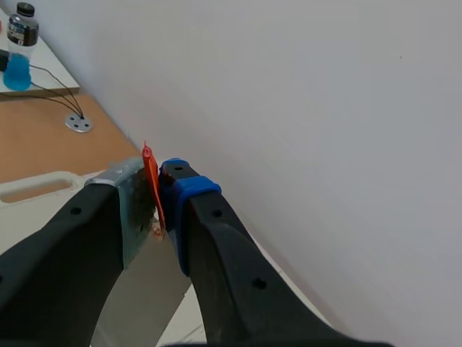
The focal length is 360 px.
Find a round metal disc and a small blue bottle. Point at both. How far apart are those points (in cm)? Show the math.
Round metal disc: at (74, 122), depth ≈ 95.3 cm
Small blue bottle: at (24, 27), depth ≈ 83.0 cm
Difference across the image ≈ 22.6 cm
Depth difference = 95.3 − 83.0 = 12.3 cm
Distance = √(difference across the image² + depth difference²) = √(22.6² + 12.3²) = 25.7 cm
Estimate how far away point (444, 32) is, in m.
0.46
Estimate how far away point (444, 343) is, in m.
0.54
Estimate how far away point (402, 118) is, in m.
0.52
